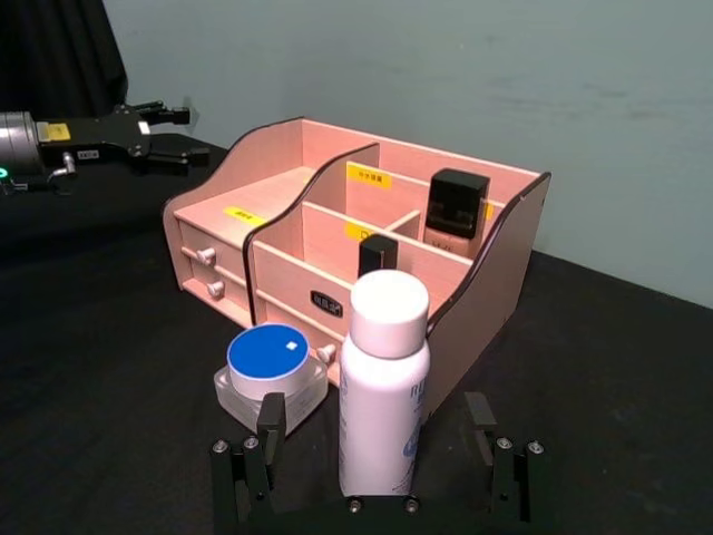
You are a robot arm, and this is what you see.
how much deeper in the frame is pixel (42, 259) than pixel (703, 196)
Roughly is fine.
approx. 7 centimeters

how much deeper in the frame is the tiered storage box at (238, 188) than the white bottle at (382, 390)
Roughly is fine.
approx. 25 centimeters

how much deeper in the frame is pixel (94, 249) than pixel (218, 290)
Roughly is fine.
approx. 10 centimeters

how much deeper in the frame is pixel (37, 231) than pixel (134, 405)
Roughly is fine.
approx. 22 centimeters

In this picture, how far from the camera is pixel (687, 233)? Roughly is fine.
approx. 43 centimeters

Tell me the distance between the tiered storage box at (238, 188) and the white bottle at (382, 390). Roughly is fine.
approx. 32 centimeters

